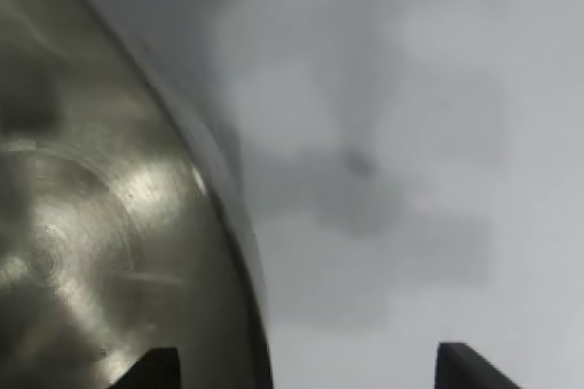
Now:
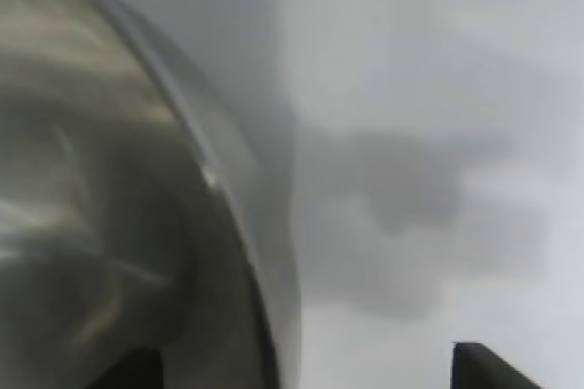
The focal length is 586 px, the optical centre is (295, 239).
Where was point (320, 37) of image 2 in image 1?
out of view
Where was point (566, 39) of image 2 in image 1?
out of view
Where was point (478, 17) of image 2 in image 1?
out of view
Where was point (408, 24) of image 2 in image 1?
out of view
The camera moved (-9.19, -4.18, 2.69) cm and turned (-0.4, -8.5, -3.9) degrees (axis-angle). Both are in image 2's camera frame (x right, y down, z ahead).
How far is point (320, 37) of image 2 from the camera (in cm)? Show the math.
Same point in image 1: out of view, so can't triangulate
Depth: about 20.3 cm
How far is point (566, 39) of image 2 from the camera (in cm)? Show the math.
Same point in image 1: out of view, so can't triangulate
Depth: about 18.0 cm
